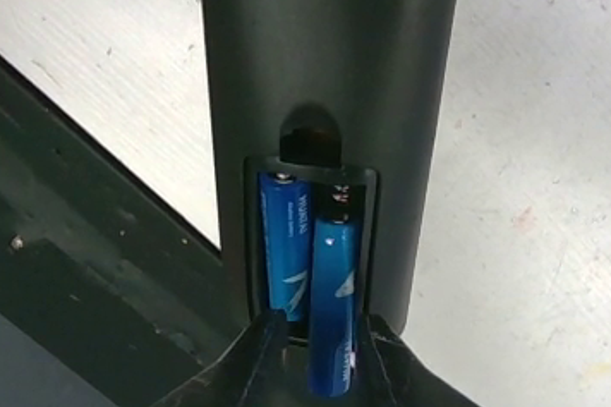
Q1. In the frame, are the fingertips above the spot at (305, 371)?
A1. Yes.

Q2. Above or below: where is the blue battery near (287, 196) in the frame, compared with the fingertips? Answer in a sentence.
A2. In the frame, the blue battery near (287, 196) is above the fingertips.

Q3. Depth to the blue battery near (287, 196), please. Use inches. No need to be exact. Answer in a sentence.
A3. I'd say 5 inches.

